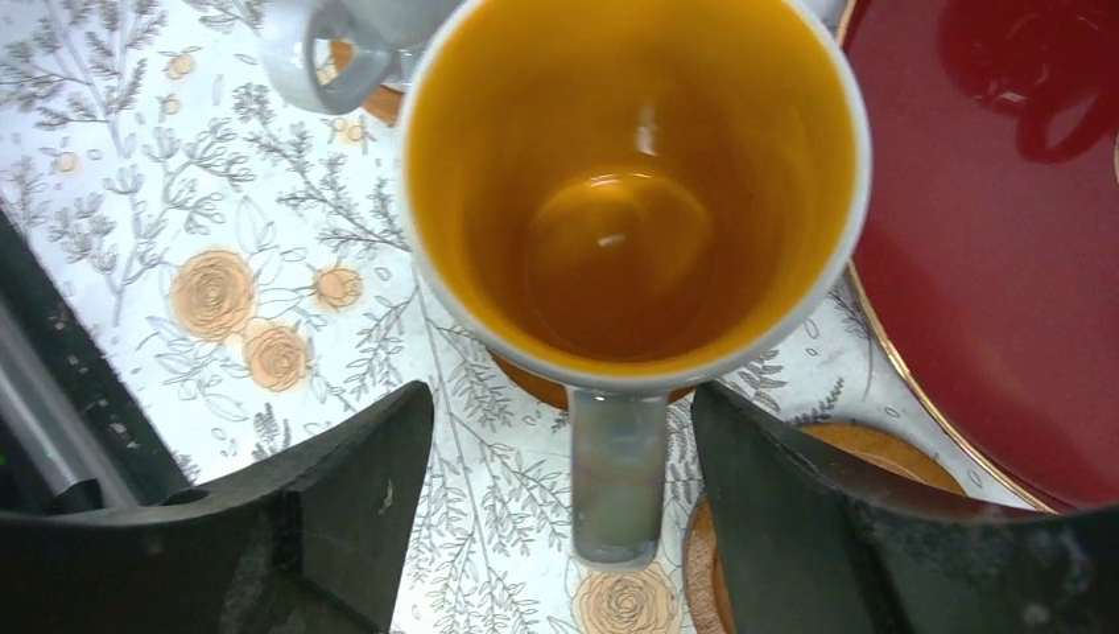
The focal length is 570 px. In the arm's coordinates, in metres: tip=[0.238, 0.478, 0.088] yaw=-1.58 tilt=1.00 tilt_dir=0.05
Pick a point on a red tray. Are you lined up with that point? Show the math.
Red tray: pixel (989, 73)
Where the gripper would land if lowered straight down: (562, 393)
Gap right in the image ≈ 0.161 m
Gap up in the image ≈ 0.123 m
Image right, in the arm's axes = (cos(yaw), sin(yaw)) = (cos(-1.58), sin(-1.58)) = (-0.009, -1.000)
Image up, in the arm's axes = (-sin(yaw), cos(yaw)) = (1.000, -0.009)
Move = gap right · image right + gap up · image up = 0.161 · (-0.009, -1.000) + 0.123 · (1.000, -0.009) = (0.122, -0.162) m
Target = tip + move = (0.238, 0.478) + (0.122, -0.162) = (0.360, 0.316) m
Length of the move = √(0.122² + (-0.162)²) = 0.203 m
Lined up (within 0.02 m)? 0.203 ≥ 0.02, so no
